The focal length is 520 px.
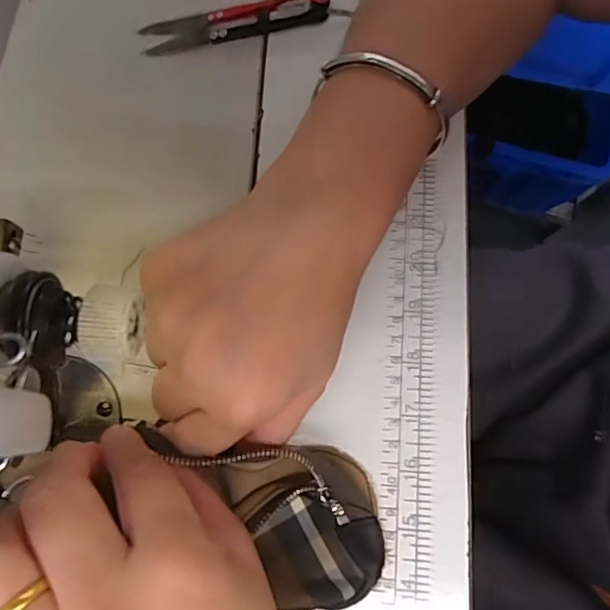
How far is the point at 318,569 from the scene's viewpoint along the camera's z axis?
0.225 m

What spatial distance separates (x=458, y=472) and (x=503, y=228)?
85.1cm

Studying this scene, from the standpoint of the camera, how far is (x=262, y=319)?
0.616 ft

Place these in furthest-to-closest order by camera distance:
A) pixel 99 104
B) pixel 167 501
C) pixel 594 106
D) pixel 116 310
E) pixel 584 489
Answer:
pixel 594 106
pixel 584 489
pixel 99 104
pixel 167 501
pixel 116 310

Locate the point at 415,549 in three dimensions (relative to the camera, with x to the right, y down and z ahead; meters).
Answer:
(0.050, 0.112, 0.242)

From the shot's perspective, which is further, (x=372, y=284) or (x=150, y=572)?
(x=372, y=284)

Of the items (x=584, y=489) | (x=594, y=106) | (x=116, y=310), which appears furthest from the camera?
(x=594, y=106)

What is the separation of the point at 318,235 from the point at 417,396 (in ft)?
0.333

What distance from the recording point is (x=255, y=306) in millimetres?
188

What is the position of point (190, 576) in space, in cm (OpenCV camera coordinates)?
(-3.3, 7.8, 15.1)

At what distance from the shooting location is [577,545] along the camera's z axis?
0.342 metres

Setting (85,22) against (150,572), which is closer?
(150,572)

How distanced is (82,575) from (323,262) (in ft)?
0.423

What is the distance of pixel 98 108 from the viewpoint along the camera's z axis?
28.4 cm

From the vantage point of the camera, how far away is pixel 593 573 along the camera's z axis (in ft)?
1.098

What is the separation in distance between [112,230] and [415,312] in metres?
0.160

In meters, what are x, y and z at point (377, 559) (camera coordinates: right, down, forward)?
(0.032, 0.113, 0.235)

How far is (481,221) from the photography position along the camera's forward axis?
3.277ft

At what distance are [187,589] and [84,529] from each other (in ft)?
0.117

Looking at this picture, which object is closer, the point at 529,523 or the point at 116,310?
the point at 116,310

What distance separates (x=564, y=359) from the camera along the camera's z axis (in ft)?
1.303

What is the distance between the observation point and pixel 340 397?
10.02 inches

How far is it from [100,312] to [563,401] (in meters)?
0.359
